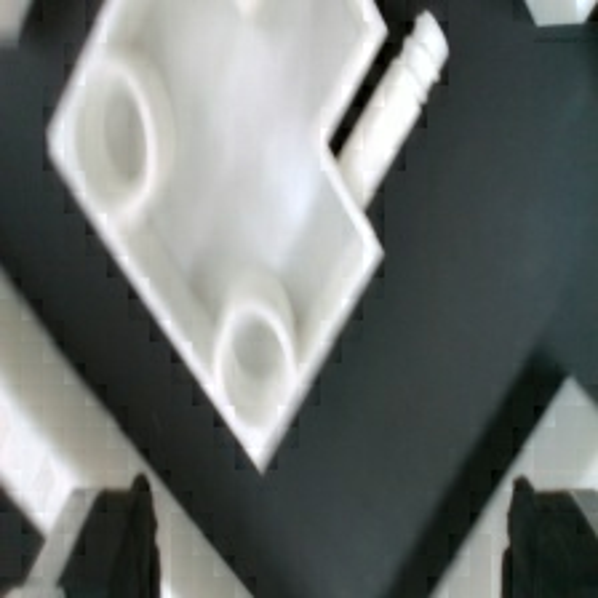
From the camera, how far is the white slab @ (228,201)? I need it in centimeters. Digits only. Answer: 18
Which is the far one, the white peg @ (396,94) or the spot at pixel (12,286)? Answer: spot at pixel (12,286)
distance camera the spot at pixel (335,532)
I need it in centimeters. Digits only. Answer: 21
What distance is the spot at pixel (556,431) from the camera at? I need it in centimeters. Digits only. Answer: 19
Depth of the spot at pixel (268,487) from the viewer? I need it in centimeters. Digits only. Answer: 21
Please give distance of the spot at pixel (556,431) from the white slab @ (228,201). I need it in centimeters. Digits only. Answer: 16
